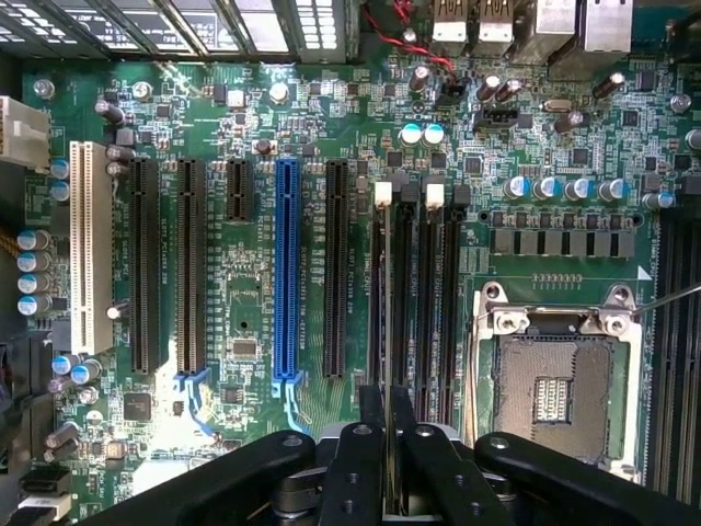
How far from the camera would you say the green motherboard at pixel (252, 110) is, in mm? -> 183 millimetres
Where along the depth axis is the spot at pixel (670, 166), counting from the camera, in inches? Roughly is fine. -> 7 inches
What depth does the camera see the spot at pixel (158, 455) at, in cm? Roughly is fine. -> 19 centimetres
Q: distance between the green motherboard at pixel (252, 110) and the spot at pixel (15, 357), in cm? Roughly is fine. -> 14 centimetres
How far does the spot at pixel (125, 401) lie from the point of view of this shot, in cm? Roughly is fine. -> 19 centimetres
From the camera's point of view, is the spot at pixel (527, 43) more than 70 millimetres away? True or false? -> true
